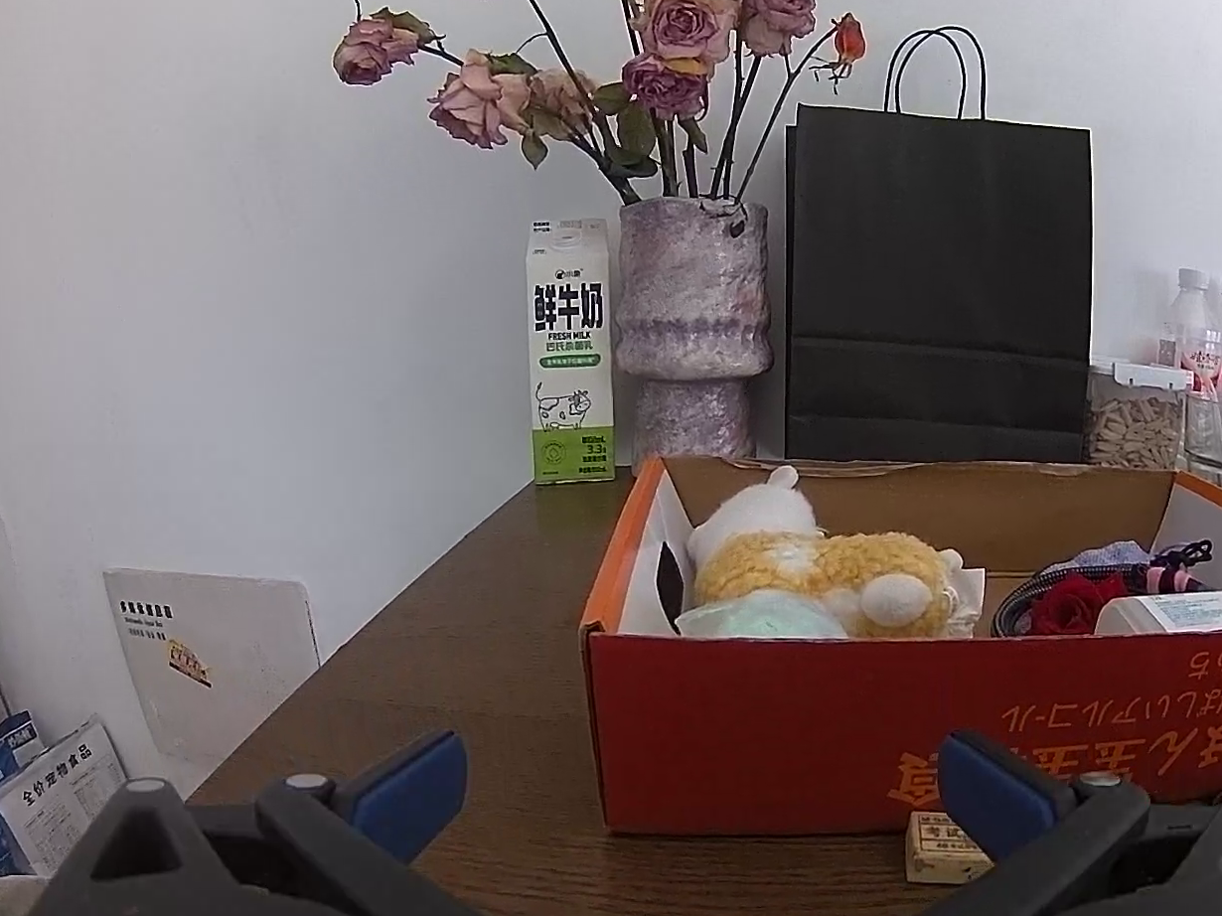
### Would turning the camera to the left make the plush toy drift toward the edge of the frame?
yes

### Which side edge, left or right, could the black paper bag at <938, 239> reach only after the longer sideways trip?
left

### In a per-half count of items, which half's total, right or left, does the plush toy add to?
right

